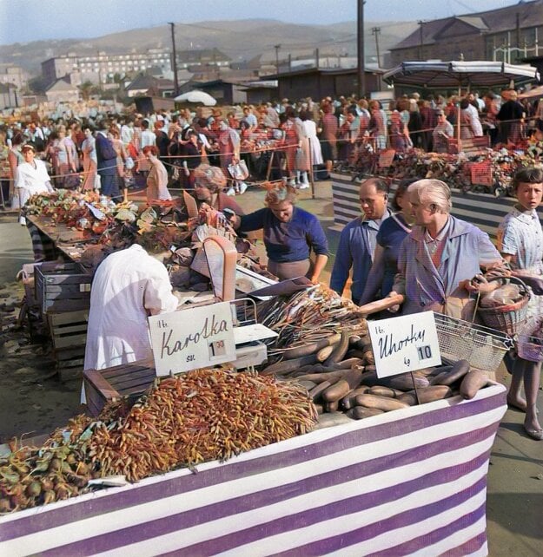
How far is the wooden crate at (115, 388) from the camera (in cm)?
295.3
